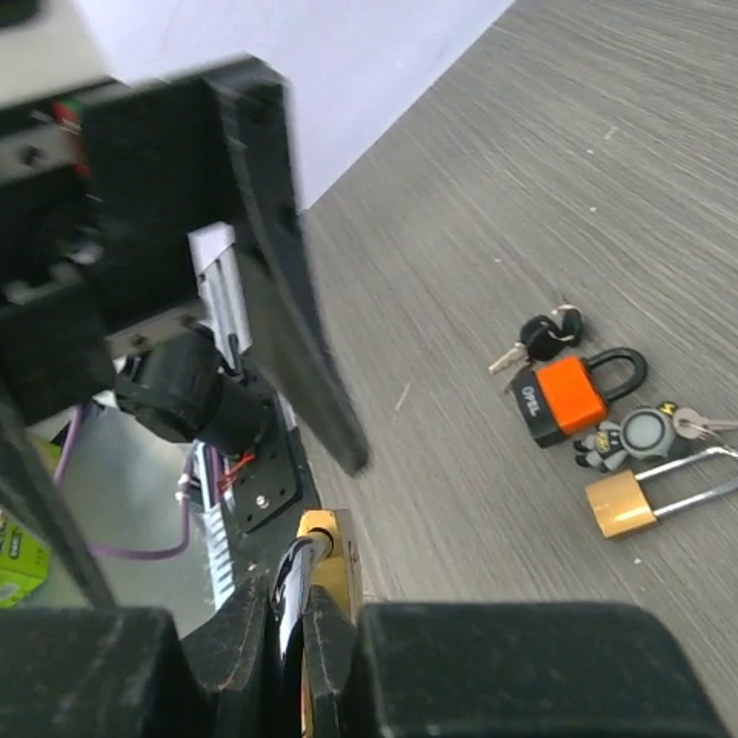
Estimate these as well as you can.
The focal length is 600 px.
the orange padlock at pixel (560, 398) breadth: 3.6 cm
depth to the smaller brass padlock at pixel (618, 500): 28.7 cm
